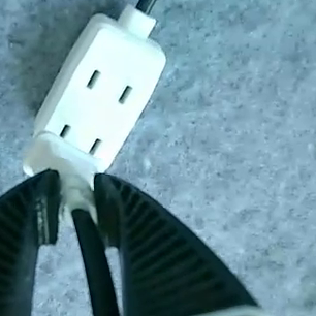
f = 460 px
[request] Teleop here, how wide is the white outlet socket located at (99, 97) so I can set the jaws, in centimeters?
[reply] Approx. 2.9 cm
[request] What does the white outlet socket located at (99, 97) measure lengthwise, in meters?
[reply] Approx. 0.048 m
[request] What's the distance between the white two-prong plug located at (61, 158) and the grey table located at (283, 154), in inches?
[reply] Approx. 3.8 in
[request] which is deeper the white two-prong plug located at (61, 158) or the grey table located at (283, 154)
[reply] The grey table
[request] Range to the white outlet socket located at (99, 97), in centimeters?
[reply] Approx. 14.7 cm
